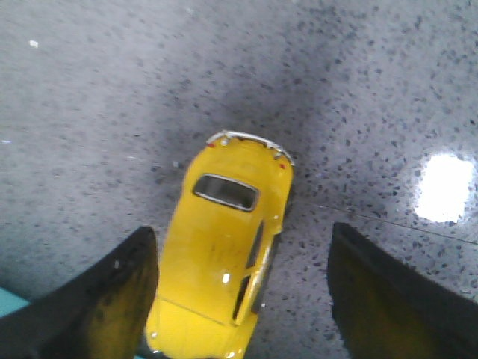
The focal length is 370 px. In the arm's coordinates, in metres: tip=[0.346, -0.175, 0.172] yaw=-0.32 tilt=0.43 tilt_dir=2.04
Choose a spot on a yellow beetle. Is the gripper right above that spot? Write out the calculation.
Yellow beetle: at (214, 259)
Where the gripper would land: (258, 247)
Error right in the image: about -0.014 m
Error up in the image: about -0.005 m
Image right, in the arm's axes = (cos(yaw), sin(yaw)) = (cos(-0.32), sin(-0.32)) = (0.949, -0.315)
Image up, in the arm's axes = (-sin(yaw), cos(yaw)) = (0.315, 0.949)
Move = error right * image right + error up * image up = -0.014 * (0.949, -0.315) + (-0.005) * (0.315, 0.949) = (-0.015, 0.000) m
Target = tip + move = (0.346, -0.175) + (-0.015, 0.000) = (0.331, -0.175) m
Distance to move = sqrt((-0.015)^2 + 0.000^2) = 0.015 m
Lined up (within 0.02 m)? 0.015 < 0.02, so yes
